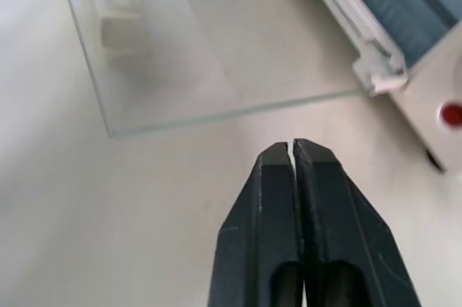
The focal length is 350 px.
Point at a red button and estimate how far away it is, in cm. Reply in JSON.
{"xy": [454, 115], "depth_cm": 17.4}
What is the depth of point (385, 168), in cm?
20.1
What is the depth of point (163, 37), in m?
0.20
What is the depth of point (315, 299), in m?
0.06
